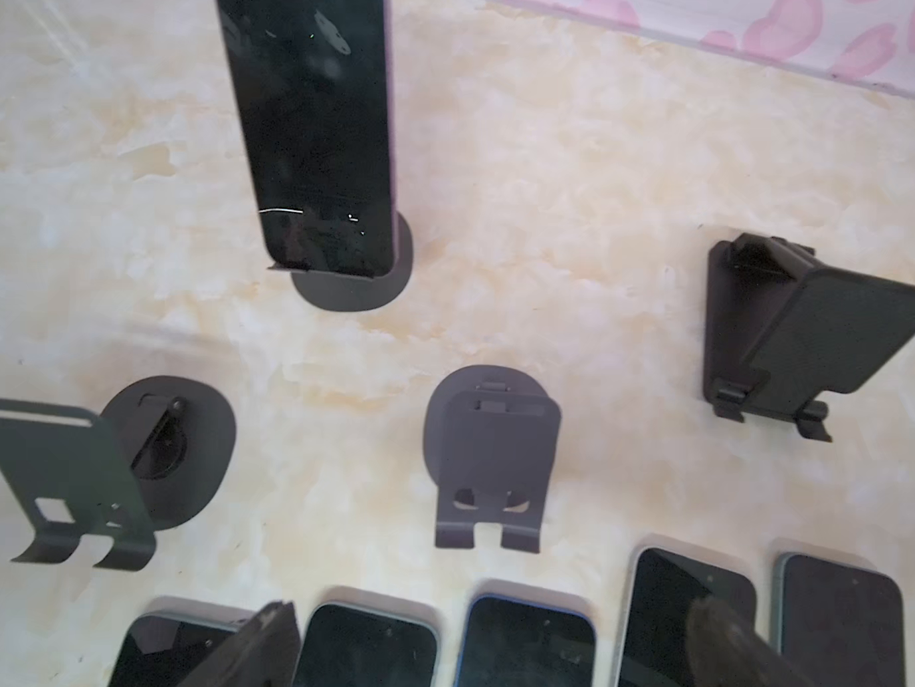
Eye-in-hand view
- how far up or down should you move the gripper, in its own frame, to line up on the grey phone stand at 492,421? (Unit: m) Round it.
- The gripper should go 0.03 meters down.
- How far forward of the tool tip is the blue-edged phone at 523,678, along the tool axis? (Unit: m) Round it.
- 0.08 meters ahead.
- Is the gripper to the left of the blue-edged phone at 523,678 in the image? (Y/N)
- Y
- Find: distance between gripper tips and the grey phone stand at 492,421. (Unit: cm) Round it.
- It's 13 centimeters.
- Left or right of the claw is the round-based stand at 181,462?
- Looks like left.
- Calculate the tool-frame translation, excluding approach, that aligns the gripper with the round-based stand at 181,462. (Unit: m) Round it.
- Go 0.18 meters left and 0.07 meters down.
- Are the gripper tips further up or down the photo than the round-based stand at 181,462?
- In the photo, the gripper tips appear further down.
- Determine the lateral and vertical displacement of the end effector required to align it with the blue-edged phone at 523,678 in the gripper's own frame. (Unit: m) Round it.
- You'd move 0.02 meters right and 0.15 meters down.
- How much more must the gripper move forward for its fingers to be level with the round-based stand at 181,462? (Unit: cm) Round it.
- It's 15 centimeters.
